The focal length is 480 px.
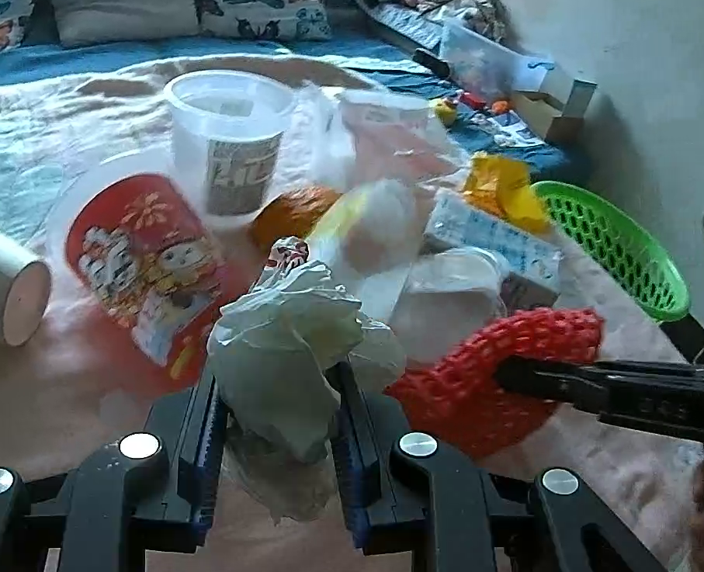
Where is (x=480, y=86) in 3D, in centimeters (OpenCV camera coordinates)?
(51.6, -74.5, 168.5)

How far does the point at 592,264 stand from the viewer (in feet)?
1.427

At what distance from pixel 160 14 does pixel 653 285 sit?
6.004ft

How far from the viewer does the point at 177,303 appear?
8.03 inches

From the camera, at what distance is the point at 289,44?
1745 millimetres

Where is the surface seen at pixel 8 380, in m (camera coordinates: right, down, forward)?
(-0.178, 0.056, 0.202)

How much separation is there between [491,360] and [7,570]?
0.210 m

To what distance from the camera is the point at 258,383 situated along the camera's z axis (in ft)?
0.319

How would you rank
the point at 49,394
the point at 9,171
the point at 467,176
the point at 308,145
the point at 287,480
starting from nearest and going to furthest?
the point at 287,480
the point at 49,394
the point at 9,171
the point at 308,145
the point at 467,176

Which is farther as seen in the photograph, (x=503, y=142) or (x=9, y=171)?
(x=503, y=142)

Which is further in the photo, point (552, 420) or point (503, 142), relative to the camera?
point (503, 142)

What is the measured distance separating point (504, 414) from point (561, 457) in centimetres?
7.9

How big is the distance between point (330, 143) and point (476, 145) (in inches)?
44.76

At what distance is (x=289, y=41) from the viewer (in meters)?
1.792

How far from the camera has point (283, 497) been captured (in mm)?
104

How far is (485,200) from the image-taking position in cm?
44.4

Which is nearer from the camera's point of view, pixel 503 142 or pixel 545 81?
pixel 503 142

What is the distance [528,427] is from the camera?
226 millimetres

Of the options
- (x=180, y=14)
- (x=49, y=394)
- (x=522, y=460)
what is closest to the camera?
(x=49, y=394)

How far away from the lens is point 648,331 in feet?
1.246

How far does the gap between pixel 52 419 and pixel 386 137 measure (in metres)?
0.315

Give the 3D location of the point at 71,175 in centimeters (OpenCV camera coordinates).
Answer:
(-22.4, -8.6, 32.9)

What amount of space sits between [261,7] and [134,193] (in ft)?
6.227
